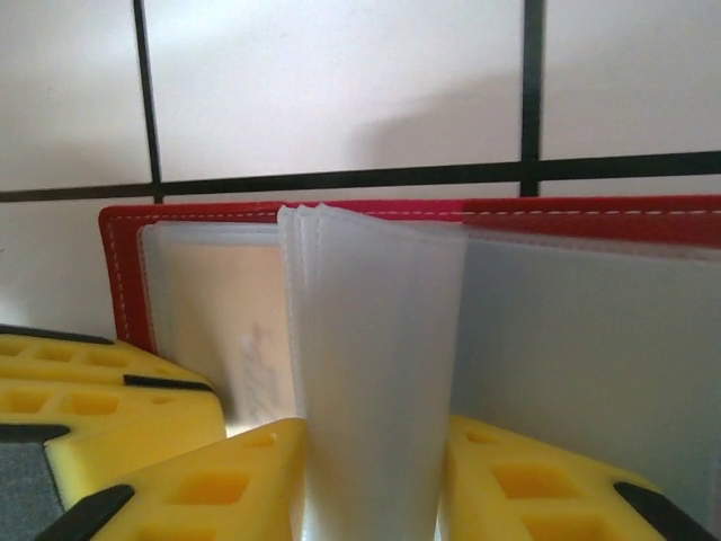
> What distance separates the spot at [109, 285] from the camera?
13.3 cm.
> Could you estimate how far the standing sleeves near [377, 372] is from the camera?
Approximately 9.6 cm.
> How distant is the standing sleeves near [377, 372] from the spot at [154, 191]?
8.3 cm
> Depth to the spot at [692, 193], please.
It's 7.8 cm away.
> Estimate the camera's range to the spot at [619, 147].
Looks like 8.1 cm.
> Depth reading at the spot at [154, 191]?
It's roughly 12.7 cm from the lens.
